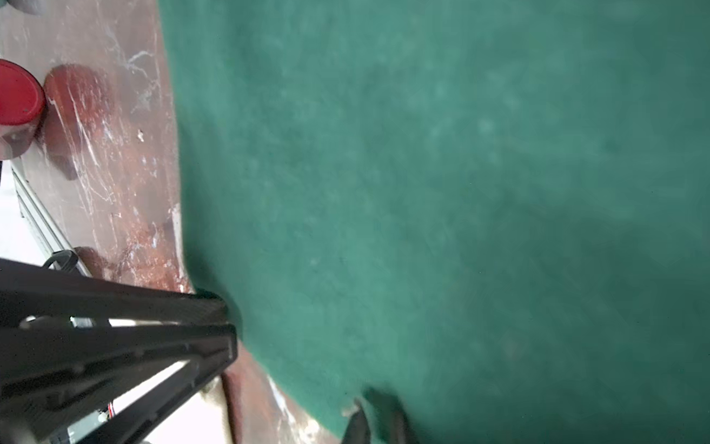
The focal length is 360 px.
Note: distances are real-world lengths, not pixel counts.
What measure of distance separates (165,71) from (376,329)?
0.13 meters

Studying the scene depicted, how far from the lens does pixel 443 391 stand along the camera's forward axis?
0.08 meters

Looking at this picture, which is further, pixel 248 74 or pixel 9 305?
pixel 9 305

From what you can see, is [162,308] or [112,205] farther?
[112,205]

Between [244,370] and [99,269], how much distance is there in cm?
20.3

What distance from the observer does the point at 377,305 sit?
3.57 inches

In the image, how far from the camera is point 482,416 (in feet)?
0.25

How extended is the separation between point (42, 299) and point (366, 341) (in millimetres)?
103

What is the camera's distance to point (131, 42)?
0.17 meters

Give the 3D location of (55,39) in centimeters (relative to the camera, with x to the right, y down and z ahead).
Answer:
(-19.6, -11.3, 25.2)

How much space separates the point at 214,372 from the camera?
0.14m

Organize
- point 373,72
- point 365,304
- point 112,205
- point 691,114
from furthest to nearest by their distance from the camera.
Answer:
point 112,205 → point 365,304 → point 373,72 → point 691,114

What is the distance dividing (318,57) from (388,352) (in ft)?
0.22

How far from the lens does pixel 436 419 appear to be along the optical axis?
0.09m

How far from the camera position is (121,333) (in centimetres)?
11.3

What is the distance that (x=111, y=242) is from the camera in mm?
260

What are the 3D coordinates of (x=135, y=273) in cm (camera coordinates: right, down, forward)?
(-13.5, 3.0, 23.7)

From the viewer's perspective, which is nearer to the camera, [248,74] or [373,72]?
[373,72]

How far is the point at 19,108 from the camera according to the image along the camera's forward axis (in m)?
0.29

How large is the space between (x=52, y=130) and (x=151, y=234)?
0.607 ft

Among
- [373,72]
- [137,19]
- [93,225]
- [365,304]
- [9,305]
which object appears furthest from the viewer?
[93,225]

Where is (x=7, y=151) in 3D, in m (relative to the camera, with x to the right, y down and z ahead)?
(-0.298, -0.058, 0.334)
